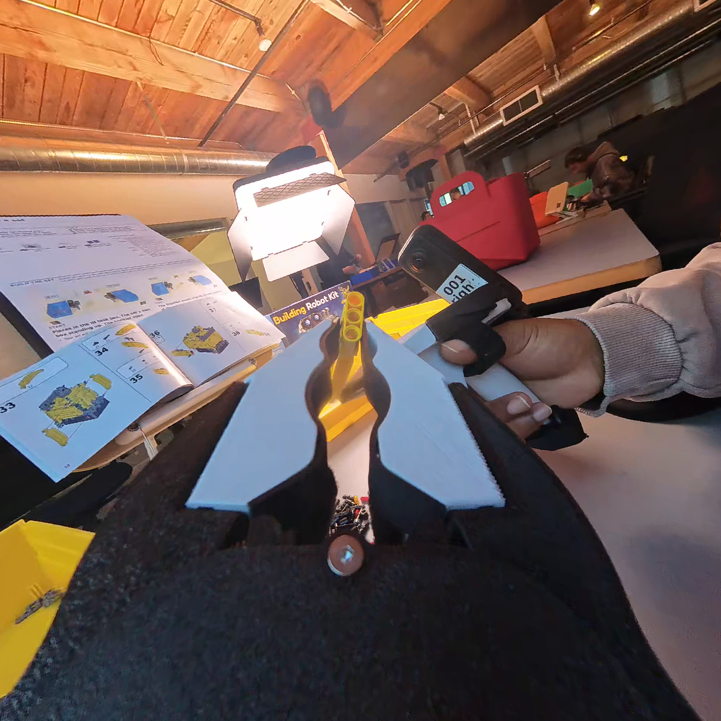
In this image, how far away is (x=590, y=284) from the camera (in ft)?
1.991

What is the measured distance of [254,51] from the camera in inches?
125.26

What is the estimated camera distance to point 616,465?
267 millimetres

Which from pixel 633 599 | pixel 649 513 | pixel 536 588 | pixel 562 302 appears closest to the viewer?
pixel 536 588

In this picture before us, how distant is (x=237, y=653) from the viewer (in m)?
0.042

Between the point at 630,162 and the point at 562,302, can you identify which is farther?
the point at 630,162

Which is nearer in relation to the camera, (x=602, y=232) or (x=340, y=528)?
(x=340, y=528)

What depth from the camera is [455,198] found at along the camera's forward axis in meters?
1.052

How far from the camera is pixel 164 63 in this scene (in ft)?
8.920

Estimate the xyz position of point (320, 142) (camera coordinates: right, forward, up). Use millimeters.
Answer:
(-539, 4160, 2916)

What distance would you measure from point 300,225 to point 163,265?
0.352 metres

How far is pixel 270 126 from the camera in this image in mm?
4262

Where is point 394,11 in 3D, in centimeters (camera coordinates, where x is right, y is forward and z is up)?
(35.2, 320.2, 360.8)

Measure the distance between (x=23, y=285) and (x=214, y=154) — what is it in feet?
12.707

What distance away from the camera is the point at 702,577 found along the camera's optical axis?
18.0cm

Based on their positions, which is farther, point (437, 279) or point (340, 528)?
point (340, 528)

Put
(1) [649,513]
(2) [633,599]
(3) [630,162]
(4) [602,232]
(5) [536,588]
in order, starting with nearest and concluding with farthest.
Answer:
(5) [536,588] < (2) [633,599] < (1) [649,513] < (4) [602,232] < (3) [630,162]

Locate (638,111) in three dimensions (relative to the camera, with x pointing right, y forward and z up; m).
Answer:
(4.310, 4.912, 3.873)

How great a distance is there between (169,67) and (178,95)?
66.2 cm

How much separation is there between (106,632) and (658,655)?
0.782 ft

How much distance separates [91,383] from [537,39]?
695.1 centimetres

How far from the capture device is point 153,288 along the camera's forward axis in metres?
0.493

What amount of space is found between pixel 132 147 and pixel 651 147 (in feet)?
12.155
